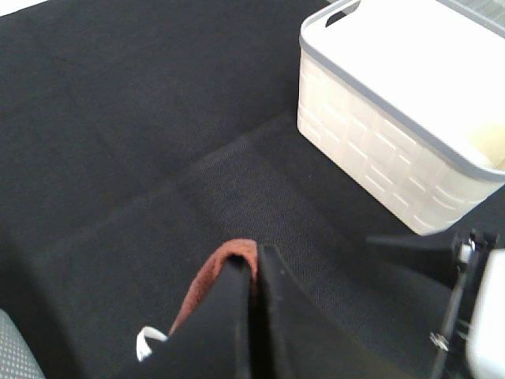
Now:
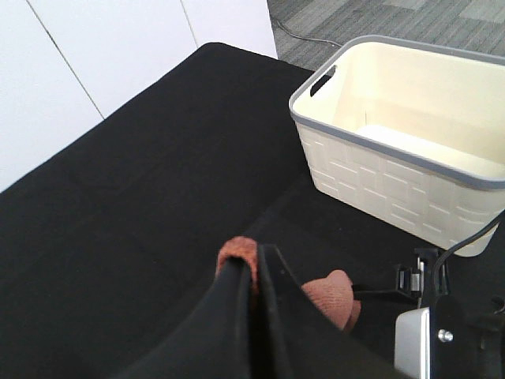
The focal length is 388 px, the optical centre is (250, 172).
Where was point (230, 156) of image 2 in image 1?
[217, 69]
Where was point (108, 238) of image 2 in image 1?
[63, 118]
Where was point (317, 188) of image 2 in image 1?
[299, 129]
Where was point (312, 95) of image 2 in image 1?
[326, 25]
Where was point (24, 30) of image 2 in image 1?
out of view
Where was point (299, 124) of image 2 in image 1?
[305, 53]
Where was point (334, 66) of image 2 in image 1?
[360, 2]
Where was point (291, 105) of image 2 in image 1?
[303, 29]
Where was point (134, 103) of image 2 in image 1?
out of view
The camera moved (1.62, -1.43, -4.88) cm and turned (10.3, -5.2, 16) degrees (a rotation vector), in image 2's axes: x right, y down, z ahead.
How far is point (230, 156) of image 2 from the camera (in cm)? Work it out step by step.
Same point in image 1: (217, 69)
Lens distortion: small
With the camera's turn undone = (217, 69) rotated by (-10.3, 5.2, -16) degrees = (236, 148)
Parallax in y = 148 - 156 = -8 px, too small to triangulate
Depth by eye ≈ 91.1 cm
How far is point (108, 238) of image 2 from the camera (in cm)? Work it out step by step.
Same point in image 1: (63, 118)
Lens distortion: small
With the camera's turn undone = (63, 118) rotated by (-10.3, 5.2, -16) degrees = (106, 235)
Parallax in y = 235 - 238 = -3 px, too small to triangulate
Depth by eye ≈ 83.0 cm
